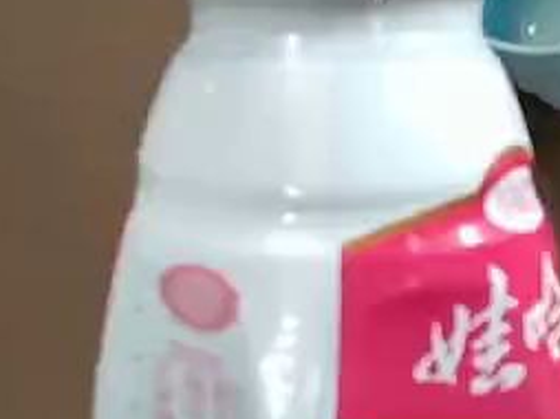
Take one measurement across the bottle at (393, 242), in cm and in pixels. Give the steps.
Physical size: about 4.8 cm
Endpoints: (122, 242), (554, 242)
Size in the image = 554 - 122 = 432 px
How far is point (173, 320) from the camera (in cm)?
9.0
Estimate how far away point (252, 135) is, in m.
0.088
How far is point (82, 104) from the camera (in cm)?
31.3
